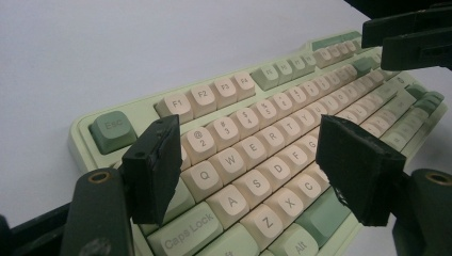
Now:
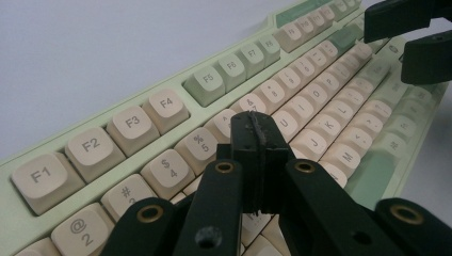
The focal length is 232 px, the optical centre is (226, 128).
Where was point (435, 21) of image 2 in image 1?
[437, 69]
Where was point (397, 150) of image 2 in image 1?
[399, 144]
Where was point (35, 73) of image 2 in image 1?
[141, 57]
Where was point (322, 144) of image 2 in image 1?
hidden
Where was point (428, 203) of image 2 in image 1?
hidden
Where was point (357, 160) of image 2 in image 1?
hidden
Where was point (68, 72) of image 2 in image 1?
[162, 59]
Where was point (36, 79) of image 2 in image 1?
[142, 61]
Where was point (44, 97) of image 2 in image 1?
[147, 73]
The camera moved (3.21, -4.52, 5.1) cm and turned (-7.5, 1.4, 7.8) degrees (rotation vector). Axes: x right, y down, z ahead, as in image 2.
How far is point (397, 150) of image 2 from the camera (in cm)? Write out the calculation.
In image 1: (399, 144)
Lens distortion: small
Corrected for the turn = (399, 144) rotated by (7.5, -1.4, -7.8) degrees = (390, 91)
Disparity in y = 91 - 150 = -59 px
Pixels from centre = 91 - 128 = -37 px
Depth = (focal length · move down - pixels from centre · move ahead) / disparity = (232 · (-4.52) - (-37) · 5.1) / (-59) = (-1048.64 - (-188.7)) / (-59) = -859.94 / (-59) = 14.6 cm
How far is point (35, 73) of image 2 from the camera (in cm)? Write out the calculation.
In image 1: (141, 57)
Lens distortion: small
Corrected for the turn = (141, 57) rotated by (7.5, -1.4, -7.8) degrees = (119, 35)
Disparity in x = 119 - 35 = 84 px
Pixels from centre = 119 - 226 = -107 px
Depth = (focal length · move right - pixels from centre · move ahead) / disparity = (232 · 3.21 - (-107) · 5.1) / 84 = (744.72 - (-545.7)) / 84 = 1290.42 / 84 = 15.4 cm
